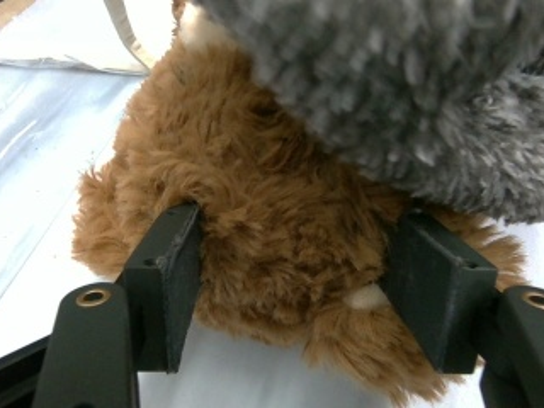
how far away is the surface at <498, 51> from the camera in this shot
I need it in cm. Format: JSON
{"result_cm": 6.8}
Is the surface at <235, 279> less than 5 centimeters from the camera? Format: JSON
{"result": false}
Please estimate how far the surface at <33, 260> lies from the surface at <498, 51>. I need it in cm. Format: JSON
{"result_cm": 22.1}
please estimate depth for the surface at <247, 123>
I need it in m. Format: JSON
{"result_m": 0.094}
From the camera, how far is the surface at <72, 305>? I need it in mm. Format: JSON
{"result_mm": 62}
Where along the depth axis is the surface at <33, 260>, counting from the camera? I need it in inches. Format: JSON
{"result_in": 7.7}
